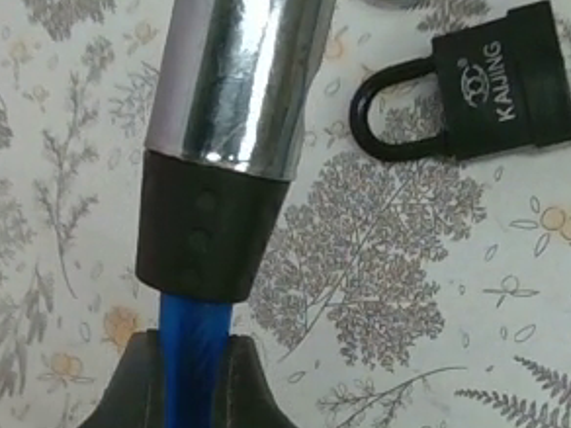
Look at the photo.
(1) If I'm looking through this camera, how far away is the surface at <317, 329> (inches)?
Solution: It's 14.8 inches away.
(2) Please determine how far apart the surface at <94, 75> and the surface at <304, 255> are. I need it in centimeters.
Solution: Roughly 14.2 centimeters in a straight line.
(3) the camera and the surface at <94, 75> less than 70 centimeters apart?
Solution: yes
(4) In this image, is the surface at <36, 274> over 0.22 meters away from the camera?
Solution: yes
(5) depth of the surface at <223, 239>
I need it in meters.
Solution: 0.130 meters.
